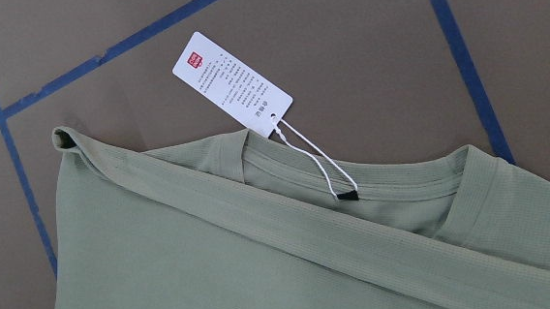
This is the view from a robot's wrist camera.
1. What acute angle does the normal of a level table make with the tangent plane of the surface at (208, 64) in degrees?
Roughly 89°.
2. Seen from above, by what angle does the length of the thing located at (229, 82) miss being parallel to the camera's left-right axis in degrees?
Roughly 35°.
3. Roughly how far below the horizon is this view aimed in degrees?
Roughly 76°.
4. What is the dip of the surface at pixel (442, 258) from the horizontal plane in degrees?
Roughly 1°.
